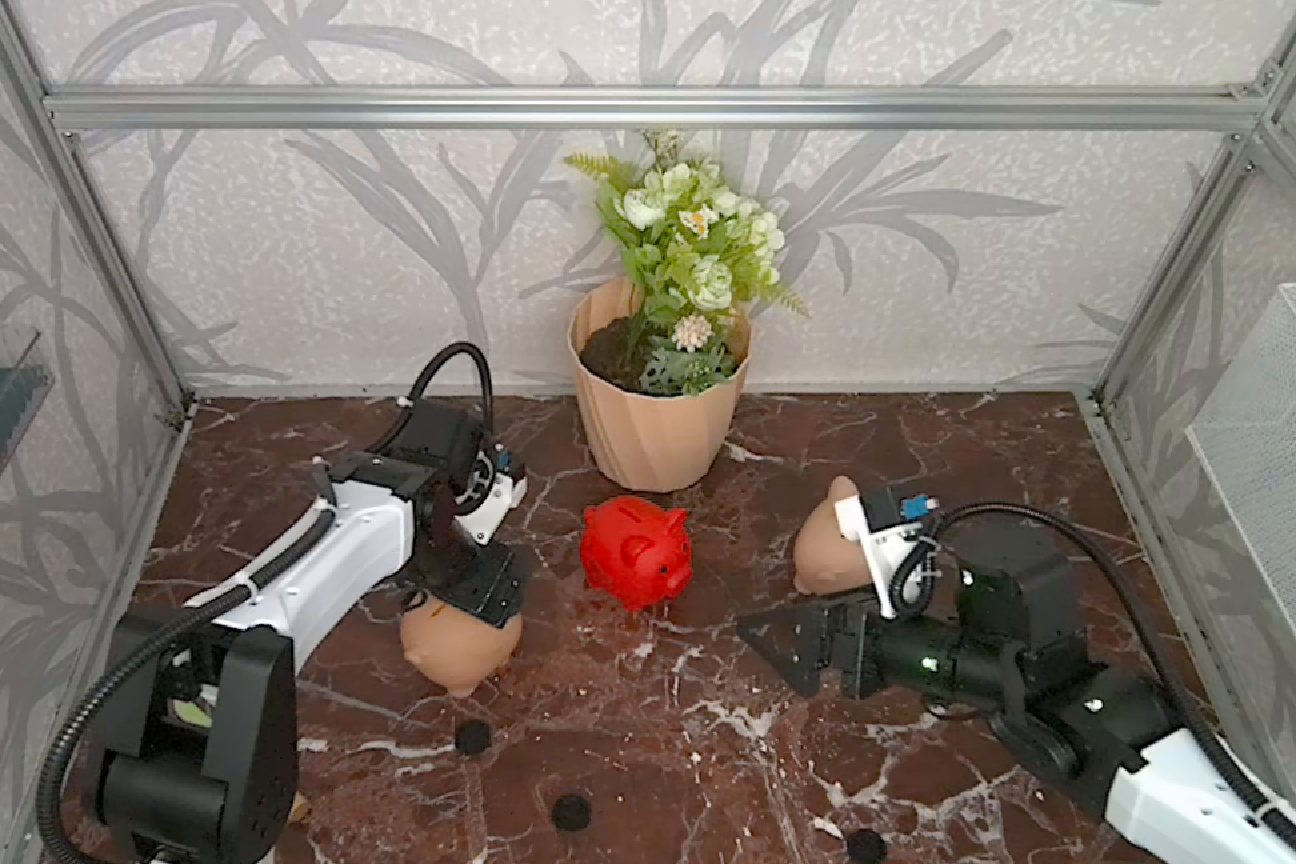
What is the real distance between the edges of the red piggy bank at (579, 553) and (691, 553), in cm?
11.1
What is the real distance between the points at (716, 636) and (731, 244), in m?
0.400
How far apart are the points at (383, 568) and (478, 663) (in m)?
0.312
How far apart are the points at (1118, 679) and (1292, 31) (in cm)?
71.1
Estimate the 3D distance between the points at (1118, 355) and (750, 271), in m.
0.537
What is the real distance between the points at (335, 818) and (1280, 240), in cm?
106.8
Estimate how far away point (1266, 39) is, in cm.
93.0
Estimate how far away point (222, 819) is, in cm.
50.1
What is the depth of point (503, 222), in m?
1.092
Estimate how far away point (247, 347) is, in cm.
121.5
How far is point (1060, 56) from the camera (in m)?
0.951
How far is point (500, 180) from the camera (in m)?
1.049
